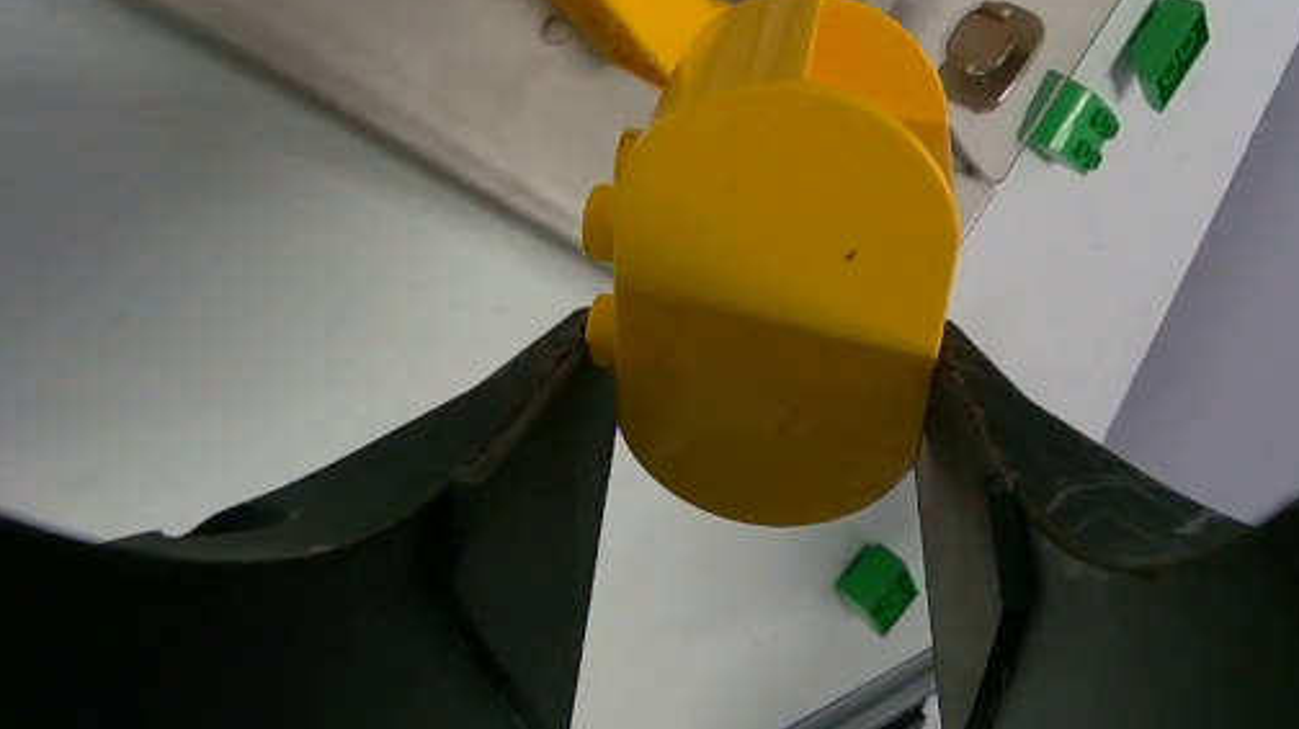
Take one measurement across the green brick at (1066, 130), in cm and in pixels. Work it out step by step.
Actual size ≈ 3.4 cm
Edge pixels: (1052, 158), (1089, 90)
Apparent size = √((1089 − 1052)² + (158 − 90)²) = 77 px
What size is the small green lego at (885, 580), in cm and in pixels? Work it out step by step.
Actual size ≈ 3.2 cm
Edge pixels: (857, 608), (903, 563)
Apparent size = √((903 − 857)² + (608 − 563)²) = 64 px
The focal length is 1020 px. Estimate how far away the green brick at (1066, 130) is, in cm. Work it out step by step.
Depth = focal length × actual size ÷ apparent size = 1020 × 3.4 ÷ 77 = 45.0 cm
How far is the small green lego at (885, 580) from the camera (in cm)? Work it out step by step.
Depth = focal length × actual size ÷ apparent size = 1020 × 3.2 ÷ 64 = 51.0 cm
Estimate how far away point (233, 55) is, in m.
0.193
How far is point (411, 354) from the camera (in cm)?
25.5
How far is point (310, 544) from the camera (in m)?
0.064
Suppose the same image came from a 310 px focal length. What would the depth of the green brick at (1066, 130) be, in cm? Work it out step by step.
Depth = focal length × actual size ÷ apparent size = 310 × 3.4 ÷ 77 = 13.7 cm
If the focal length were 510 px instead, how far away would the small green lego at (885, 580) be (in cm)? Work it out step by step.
Depth = focal length × actual size ÷ apparent size = 510 × 3.2 ÷ 64 = 25.5 cm
